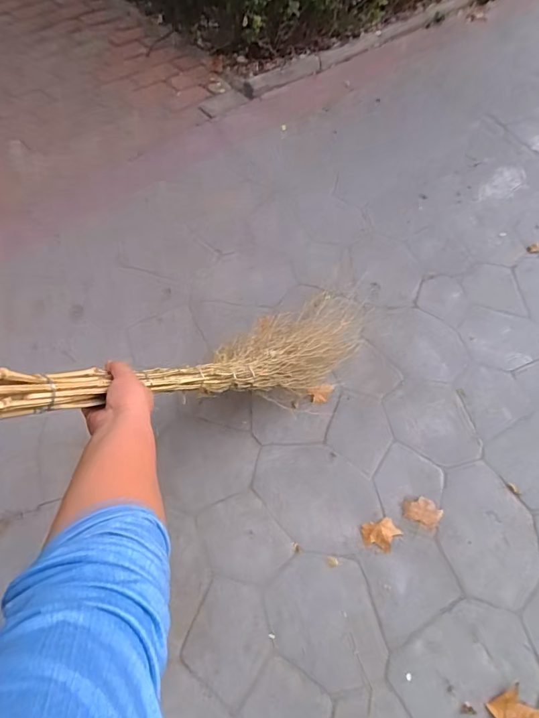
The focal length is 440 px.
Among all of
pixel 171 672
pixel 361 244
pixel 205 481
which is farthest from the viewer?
pixel 361 244

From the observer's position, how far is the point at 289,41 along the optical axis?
2.407m

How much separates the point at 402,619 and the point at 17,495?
110.2 cm

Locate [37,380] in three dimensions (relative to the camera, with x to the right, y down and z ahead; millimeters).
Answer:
(-228, 21, 436)

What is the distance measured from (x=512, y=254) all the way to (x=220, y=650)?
6.106ft

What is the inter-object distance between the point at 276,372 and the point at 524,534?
89.9cm

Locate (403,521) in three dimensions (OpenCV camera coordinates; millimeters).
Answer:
(380, 462, 1264)

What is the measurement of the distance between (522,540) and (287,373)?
2.813 ft

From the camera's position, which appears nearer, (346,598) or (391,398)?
(346,598)

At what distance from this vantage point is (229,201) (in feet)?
6.429

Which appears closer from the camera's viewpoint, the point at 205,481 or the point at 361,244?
the point at 205,481

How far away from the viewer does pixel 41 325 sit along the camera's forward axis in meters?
1.505

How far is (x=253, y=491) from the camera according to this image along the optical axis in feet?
4.241

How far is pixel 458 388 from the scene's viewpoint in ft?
5.074

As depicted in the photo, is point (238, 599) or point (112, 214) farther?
point (112, 214)

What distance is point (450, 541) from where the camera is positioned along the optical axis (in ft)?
4.113

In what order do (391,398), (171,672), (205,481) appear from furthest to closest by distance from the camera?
1. (391,398)
2. (205,481)
3. (171,672)

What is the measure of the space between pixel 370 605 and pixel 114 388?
3.229ft

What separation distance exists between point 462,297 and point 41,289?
1.583 metres

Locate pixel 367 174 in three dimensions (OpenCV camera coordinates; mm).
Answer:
(455, -861, 2073)

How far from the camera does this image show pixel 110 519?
323mm

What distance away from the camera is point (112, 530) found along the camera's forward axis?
1.026ft

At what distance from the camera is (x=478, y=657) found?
1134 mm
